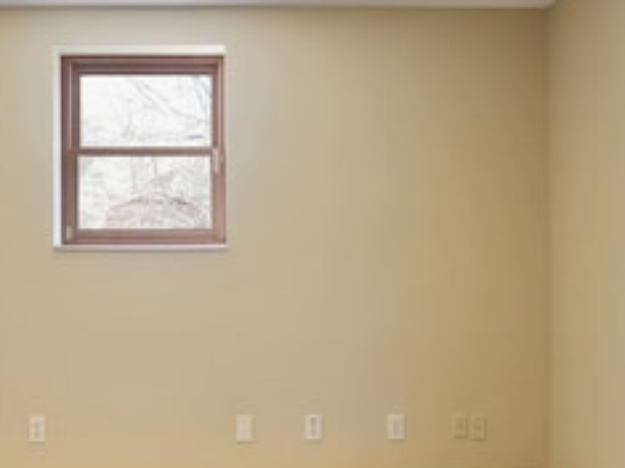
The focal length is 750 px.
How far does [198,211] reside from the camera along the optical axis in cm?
353

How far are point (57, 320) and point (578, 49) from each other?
8.53 feet

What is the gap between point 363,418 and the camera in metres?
3.47

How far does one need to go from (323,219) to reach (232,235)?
428 millimetres

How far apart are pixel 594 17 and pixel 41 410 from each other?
294 centimetres

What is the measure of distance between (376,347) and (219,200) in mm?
1004

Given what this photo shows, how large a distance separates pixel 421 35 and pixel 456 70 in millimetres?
229

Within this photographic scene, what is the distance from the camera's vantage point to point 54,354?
10.9ft

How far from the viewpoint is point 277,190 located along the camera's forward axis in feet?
11.4

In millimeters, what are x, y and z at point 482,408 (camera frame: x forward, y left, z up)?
(3554, -775, -819)

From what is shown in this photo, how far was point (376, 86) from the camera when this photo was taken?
3.57 meters

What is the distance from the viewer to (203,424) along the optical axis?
133 inches

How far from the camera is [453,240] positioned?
3.58 meters

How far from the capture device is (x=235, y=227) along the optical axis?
136 inches

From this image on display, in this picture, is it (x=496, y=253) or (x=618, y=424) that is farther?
(x=496, y=253)

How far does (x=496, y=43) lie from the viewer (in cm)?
365

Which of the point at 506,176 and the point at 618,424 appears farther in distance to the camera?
the point at 506,176

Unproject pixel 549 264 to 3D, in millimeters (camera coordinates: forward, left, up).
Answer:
(3628, -1087, -151)

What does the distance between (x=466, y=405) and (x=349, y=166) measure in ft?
4.07

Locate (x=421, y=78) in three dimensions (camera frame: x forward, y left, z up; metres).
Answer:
(3.59, -0.49, 0.72)
